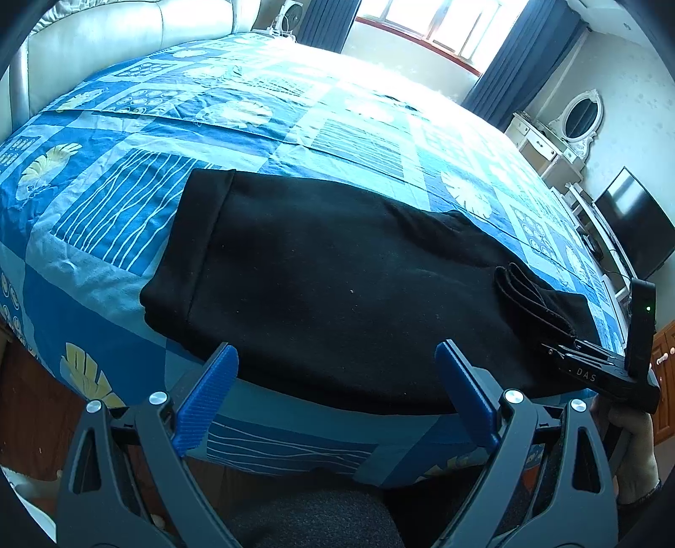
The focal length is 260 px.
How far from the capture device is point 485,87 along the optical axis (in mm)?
2027

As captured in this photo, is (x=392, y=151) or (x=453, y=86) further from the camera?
(x=453, y=86)

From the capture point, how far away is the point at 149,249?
173 mm

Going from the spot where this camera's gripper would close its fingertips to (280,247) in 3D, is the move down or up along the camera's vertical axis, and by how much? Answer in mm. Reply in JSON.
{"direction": "up", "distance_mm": 53}

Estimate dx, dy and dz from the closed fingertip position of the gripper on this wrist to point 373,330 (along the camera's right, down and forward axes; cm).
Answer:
(2.5, 0.4, 4.1)

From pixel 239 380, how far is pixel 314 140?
332 mm

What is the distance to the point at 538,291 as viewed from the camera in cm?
27.3

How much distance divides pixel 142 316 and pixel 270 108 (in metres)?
0.402

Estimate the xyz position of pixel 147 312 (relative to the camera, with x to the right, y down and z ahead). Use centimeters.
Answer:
(-12.2, 2.6, 13.4)

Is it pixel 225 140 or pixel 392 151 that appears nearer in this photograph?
pixel 225 140

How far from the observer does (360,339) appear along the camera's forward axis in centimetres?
16.5

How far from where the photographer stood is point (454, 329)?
199mm

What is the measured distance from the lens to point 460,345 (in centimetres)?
19.1

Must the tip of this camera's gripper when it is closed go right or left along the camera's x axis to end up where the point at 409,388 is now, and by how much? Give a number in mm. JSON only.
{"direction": "right", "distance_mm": 49}

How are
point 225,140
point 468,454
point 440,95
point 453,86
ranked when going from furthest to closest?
point 453,86, point 440,95, point 225,140, point 468,454

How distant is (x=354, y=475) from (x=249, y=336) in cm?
19.0

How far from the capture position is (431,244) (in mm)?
256

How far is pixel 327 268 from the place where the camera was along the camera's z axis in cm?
18.5

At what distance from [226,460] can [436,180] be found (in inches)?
19.14

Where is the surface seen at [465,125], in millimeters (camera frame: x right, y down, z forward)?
(535, -611, 859)

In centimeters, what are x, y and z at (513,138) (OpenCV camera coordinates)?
(204.4, -155.6, 218.9)

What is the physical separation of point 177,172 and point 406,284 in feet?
0.852

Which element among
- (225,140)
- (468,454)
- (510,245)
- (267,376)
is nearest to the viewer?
(267,376)

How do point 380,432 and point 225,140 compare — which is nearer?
point 380,432

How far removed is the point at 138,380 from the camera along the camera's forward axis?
0.499 ft

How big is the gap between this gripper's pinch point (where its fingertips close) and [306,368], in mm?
32

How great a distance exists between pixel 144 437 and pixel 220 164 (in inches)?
11.03
